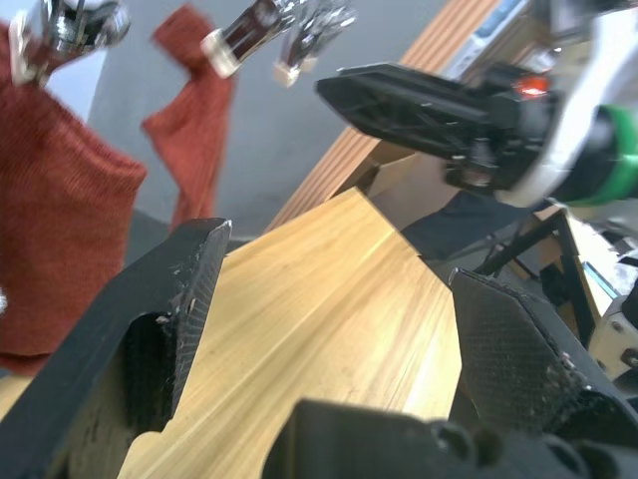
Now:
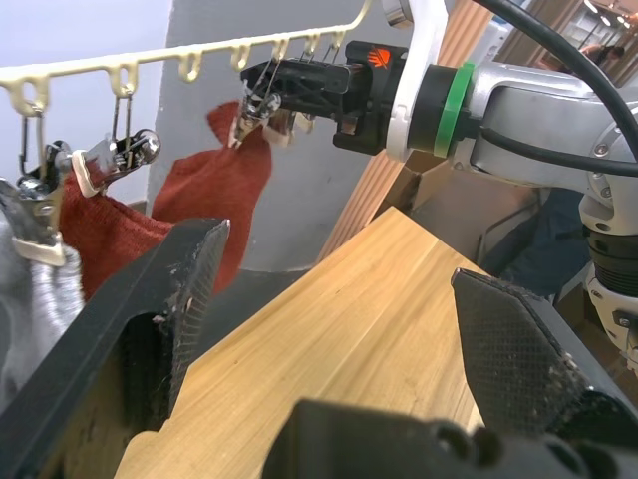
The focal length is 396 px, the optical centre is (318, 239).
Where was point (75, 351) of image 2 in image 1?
on the gripper
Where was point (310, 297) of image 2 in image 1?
[254, 268]
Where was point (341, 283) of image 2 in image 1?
[290, 258]
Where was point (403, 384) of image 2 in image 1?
[340, 373]
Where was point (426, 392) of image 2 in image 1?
[362, 384]
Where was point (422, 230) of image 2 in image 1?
[379, 216]
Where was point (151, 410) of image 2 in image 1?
on the gripper
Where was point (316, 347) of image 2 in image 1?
[253, 322]
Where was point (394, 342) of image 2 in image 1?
[336, 328]
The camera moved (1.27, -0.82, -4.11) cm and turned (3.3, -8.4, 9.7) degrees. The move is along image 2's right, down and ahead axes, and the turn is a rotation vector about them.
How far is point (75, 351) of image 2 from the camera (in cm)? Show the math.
Same point in image 1: it moves with the camera, so can't triangulate
Estimated depth ≈ 5.6 cm
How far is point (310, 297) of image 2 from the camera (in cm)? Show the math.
Same point in image 1: (254, 268)
Lens distortion: small
Corrected for the turn = (254, 268) rotated by (-3.3, 8.4, -9.7) degrees = (320, 296)
Disparity in x = 320 - 310 = 10 px
Pixels from centre = 320 - 318 = 2 px
Depth = (focal length × move right - pixels from centre × move ahead) / disparity = (396 × 1.27 - 2 × (-4.11)) / 10 = (502.92 - (-8.22)) / 10 = 511.14 / 10 = 51.1 cm
